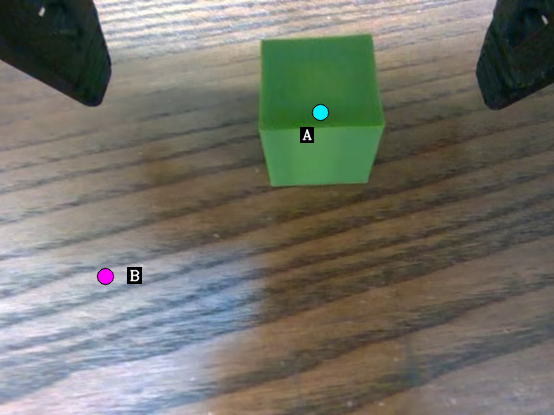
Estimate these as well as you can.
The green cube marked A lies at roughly eight centimetres from the camera.
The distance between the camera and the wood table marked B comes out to nine centimetres.
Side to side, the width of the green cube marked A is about three centimetres.
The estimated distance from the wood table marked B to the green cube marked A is seven centimetres.
